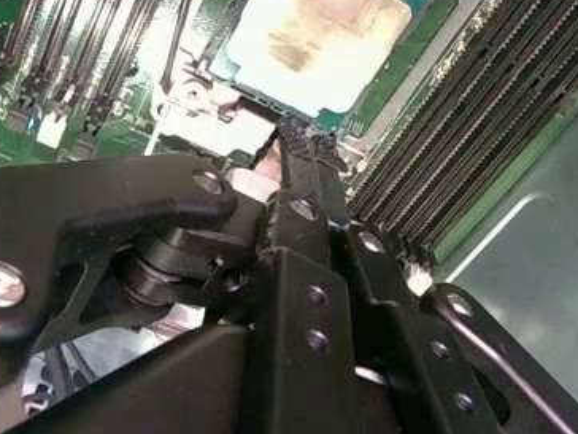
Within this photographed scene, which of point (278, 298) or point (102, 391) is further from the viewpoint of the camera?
point (278, 298)

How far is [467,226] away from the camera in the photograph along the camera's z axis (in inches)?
9.06

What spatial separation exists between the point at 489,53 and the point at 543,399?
0.391 ft

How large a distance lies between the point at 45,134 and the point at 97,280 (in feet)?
0.327

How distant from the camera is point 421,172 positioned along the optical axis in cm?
21.6

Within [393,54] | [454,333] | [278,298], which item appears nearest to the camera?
[278,298]

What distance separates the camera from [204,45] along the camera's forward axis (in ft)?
0.611

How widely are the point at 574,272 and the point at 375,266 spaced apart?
94mm

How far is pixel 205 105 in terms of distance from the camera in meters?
0.195

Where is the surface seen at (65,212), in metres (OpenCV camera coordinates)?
(-0.031, -0.001, 0.085)

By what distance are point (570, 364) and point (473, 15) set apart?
0.102 meters

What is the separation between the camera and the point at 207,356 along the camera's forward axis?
0.262 feet

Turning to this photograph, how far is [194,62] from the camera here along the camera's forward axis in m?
0.189

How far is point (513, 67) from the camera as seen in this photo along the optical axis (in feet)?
0.636

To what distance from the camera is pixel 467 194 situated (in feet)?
0.729

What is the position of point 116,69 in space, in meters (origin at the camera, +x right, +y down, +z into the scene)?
(-0.053, -0.045, 0.190)

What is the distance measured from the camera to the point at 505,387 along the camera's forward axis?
0.107 metres

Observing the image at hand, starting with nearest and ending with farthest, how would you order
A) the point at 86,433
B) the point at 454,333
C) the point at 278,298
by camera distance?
the point at 86,433
the point at 278,298
the point at 454,333

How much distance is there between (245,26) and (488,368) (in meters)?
0.114

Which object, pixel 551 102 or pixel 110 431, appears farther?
pixel 551 102

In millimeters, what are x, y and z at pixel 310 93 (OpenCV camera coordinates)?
(6, -37, 191)

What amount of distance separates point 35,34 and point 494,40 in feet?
0.446

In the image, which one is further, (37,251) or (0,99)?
(0,99)
